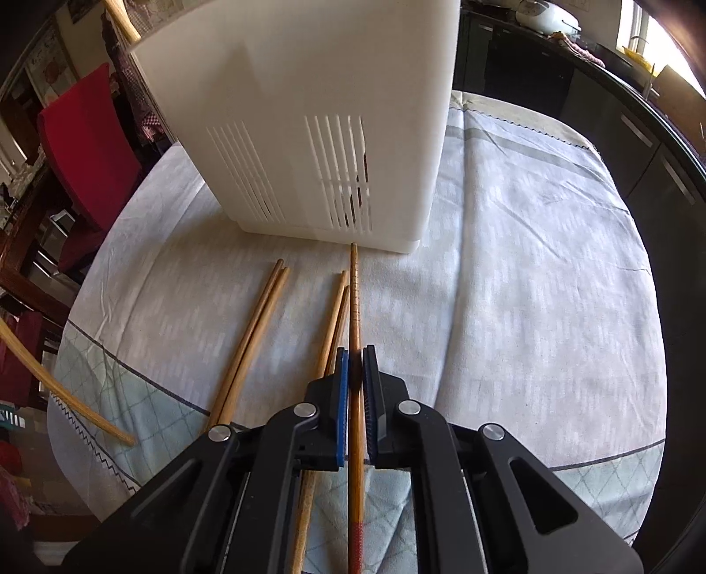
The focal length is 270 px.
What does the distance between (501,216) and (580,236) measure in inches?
3.14

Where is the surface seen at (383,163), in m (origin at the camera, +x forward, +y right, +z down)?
(0.105, 0.014, -0.054)

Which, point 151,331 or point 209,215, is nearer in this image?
point 151,331

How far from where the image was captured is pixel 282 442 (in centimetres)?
6.4

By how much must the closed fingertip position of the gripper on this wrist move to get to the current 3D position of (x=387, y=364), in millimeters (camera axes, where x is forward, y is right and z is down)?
(11, 18, 2)

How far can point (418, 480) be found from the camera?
2.08 inches

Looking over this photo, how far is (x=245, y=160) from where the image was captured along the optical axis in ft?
0.387

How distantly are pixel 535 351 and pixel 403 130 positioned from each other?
0.453 ft

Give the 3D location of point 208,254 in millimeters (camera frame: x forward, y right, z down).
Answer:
(188, -109, -28)

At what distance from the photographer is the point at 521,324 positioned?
0.459ft

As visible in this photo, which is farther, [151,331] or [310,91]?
[151,331]

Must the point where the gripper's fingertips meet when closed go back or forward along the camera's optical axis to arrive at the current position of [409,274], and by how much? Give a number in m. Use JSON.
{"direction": "forward", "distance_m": 0.032}

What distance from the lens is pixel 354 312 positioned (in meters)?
0.132

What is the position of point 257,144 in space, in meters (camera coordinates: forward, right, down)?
(0.107, -0.042, -0.068)

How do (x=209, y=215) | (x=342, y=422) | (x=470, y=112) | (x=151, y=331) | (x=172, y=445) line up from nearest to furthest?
(x=342, y=422)
(x=172, y=445)
(x=151, y=331)
(x=209, y=215)
(x=470, y=112)

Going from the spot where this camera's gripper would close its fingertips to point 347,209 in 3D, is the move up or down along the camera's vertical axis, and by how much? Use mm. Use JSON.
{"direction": "up", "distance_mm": 80}

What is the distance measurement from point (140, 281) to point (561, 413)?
329mm

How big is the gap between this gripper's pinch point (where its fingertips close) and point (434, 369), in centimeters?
4.5

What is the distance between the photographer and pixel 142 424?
133 millimetres

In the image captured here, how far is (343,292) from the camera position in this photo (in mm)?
160

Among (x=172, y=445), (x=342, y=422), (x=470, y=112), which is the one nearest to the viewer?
(x=342, y=422)

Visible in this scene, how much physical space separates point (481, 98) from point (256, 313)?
0.374 metres

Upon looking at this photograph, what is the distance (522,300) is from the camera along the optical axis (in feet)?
0.479

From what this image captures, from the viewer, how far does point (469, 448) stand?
0.065 metres

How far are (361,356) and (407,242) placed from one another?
2.90 inches

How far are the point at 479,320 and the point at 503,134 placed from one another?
0.224 meters
